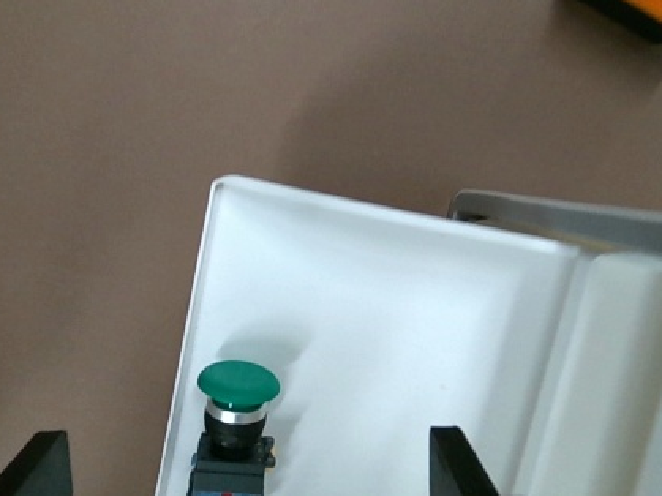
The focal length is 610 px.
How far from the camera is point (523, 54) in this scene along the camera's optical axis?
1.237ft

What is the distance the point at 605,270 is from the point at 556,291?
0.071m

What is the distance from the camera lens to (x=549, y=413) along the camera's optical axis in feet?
0.833

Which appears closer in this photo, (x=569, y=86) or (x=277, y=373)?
(x=277, y=373)

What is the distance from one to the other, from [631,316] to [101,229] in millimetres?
287

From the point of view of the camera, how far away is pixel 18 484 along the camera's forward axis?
122 millimetres

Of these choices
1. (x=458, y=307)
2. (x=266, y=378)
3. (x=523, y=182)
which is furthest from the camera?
(x=523, y=182)

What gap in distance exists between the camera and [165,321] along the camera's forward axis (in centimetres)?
38.3

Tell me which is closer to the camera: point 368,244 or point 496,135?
point 368,244

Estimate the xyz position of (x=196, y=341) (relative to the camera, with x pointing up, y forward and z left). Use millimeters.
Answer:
(-45, 296, 65)

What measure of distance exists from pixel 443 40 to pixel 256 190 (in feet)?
0.578

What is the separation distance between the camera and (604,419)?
246 millimetres

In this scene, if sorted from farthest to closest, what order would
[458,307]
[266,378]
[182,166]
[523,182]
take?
[523,182] > [182,166] > [458,307] > [266,378]

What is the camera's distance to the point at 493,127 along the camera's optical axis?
383 mm

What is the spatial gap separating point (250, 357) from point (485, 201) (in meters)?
0.153

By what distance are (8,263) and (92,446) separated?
0.130m

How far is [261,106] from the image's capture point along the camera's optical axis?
1.200ft

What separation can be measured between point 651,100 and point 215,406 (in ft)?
1.058

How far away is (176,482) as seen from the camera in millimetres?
305

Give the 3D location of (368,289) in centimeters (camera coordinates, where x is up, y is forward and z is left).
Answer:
(-2.0, 30.3, -1.8)

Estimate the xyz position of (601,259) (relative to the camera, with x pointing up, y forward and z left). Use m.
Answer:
(-0.004, 0.241, -0.103)

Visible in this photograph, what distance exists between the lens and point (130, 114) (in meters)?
0.358
